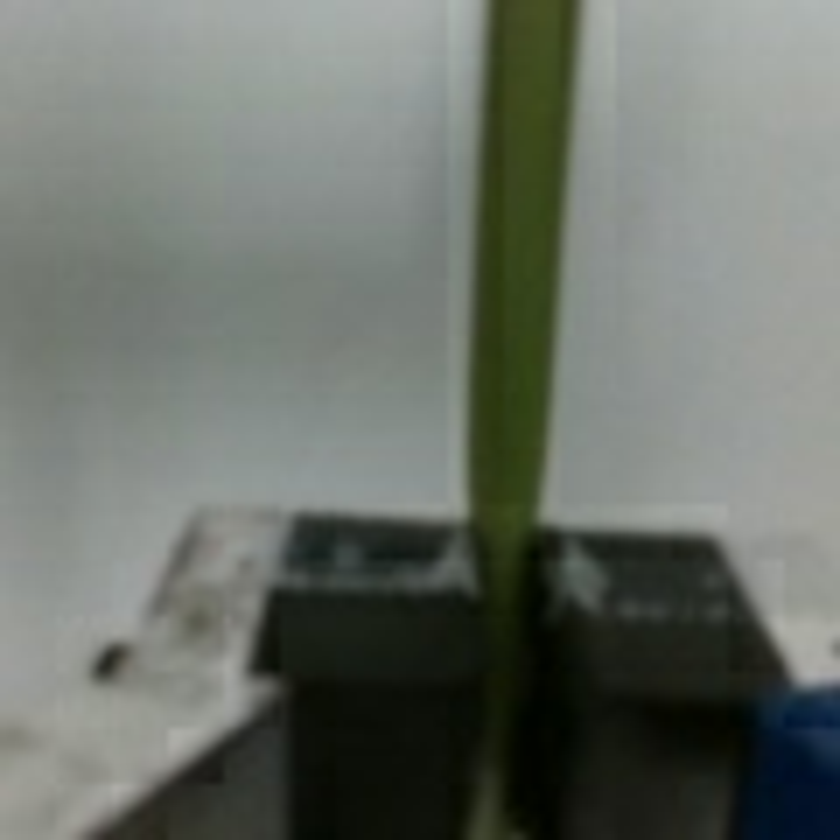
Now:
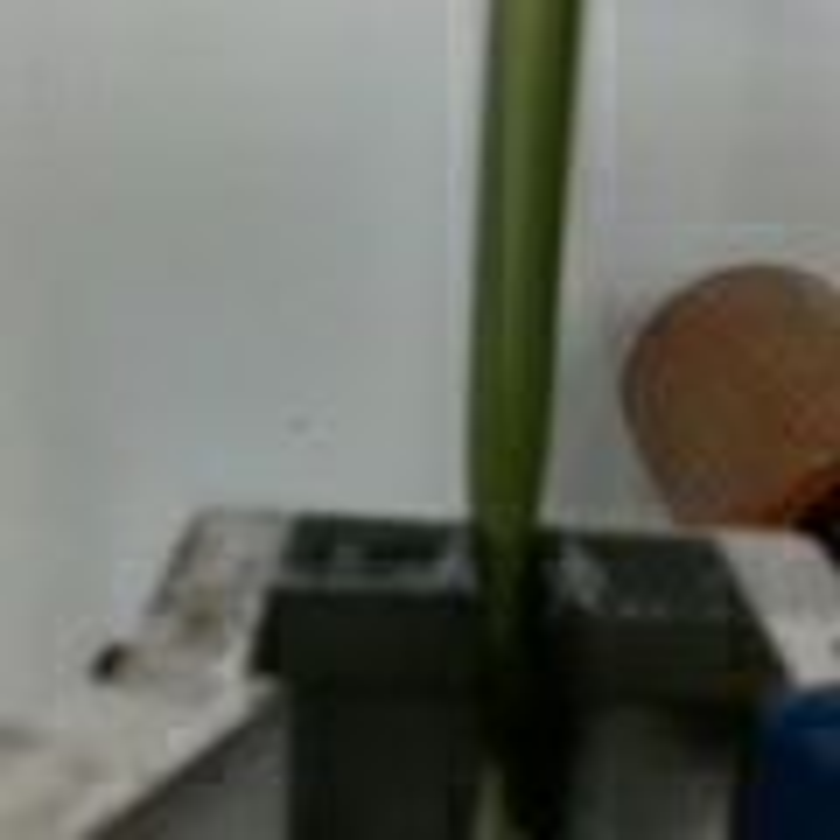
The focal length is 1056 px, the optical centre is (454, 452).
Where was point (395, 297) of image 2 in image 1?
out of view
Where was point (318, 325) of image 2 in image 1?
out of view
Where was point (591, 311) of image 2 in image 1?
out of view
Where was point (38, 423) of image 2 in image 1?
out of view
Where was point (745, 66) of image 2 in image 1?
out of view
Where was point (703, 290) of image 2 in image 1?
out of view
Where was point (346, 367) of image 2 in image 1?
out of view
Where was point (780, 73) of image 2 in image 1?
out of view
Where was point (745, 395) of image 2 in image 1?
out of view
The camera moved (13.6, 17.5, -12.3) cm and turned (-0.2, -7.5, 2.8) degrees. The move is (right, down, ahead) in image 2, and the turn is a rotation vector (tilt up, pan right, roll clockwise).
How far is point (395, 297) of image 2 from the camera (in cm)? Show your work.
Same point in image 1: out of view, so can't triangulate
Depth by eye: about 37.7 cm
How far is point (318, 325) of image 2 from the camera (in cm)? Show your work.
Same point in image 1: out of view, so can't triangulate
Depth by eye: about 38.1 cm
